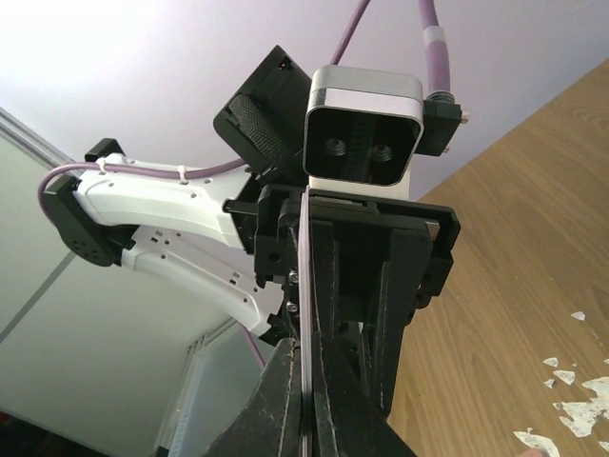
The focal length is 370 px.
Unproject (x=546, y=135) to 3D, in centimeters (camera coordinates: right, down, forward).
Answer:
(35.2, -13.8, 53.9)

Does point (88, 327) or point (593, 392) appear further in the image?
point (88, 327)

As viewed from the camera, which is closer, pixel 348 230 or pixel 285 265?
pixel 348 230

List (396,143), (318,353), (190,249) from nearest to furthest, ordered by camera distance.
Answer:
(318,353) → (396,143) → (190,249)

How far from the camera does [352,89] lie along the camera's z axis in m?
0.13

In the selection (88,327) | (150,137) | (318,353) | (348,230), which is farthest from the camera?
(88,327)

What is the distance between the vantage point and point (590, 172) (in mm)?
443

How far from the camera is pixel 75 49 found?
59.6 cm

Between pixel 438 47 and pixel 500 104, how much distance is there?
1.815 feet

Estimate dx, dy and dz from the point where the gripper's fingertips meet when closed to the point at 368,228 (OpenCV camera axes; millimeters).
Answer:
(28, -33, 73)

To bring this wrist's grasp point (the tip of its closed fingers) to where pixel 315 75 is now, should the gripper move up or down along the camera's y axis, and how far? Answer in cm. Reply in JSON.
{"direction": "up", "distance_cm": 9.0}

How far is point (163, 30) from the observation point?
57.9 cm

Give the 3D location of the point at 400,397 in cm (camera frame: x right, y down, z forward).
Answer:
(11.2, 19.8, 43.9)

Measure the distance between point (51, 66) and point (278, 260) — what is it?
0.65 metres

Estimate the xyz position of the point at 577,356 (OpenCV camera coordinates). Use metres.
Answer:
(0.243, 0.113, 0.330)

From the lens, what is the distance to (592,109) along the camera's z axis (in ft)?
1.66

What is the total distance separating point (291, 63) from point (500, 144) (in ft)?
1.65

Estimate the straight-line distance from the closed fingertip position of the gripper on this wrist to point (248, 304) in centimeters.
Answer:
37.0

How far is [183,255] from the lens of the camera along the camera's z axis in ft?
1.45

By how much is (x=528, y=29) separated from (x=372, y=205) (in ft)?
1.91

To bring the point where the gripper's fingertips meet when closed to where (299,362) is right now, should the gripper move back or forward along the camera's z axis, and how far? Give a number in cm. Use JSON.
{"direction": "back", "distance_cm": 1.8}

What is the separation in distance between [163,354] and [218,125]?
964 millimetres

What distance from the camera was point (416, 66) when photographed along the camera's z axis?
600 millimetres

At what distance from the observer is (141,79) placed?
622 millimetres

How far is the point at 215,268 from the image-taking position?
1.488 ft

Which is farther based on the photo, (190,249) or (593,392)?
(190,249)

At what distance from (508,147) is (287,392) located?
2.075ft
